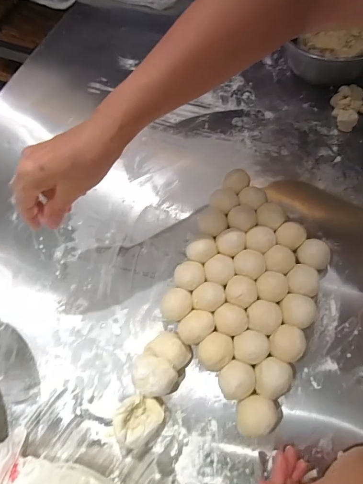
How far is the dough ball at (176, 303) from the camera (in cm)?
40.3
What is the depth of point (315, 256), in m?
0.41
